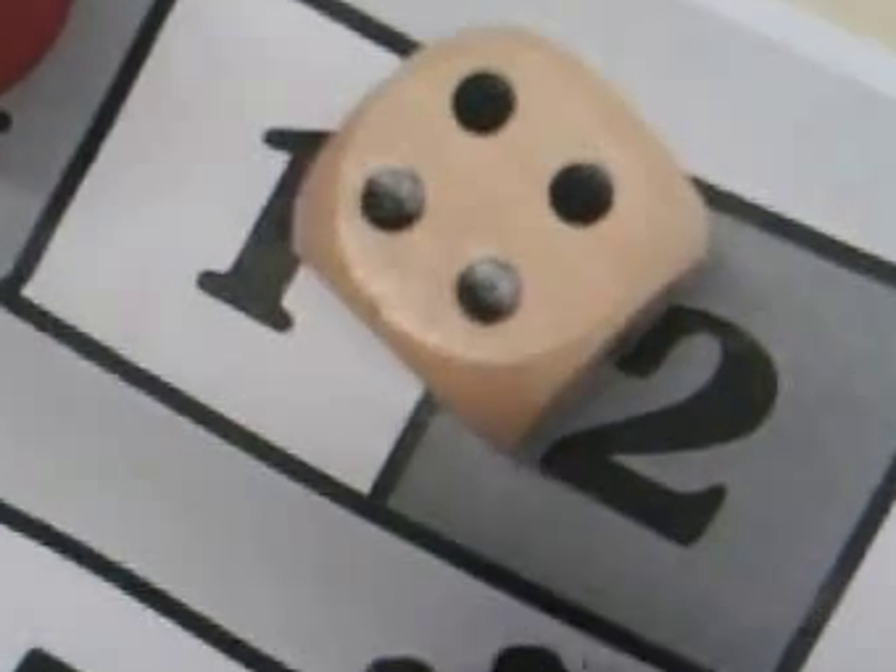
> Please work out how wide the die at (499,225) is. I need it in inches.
roughly 1.2 in
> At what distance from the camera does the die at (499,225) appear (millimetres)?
It's roughly 112 mm from the lens.
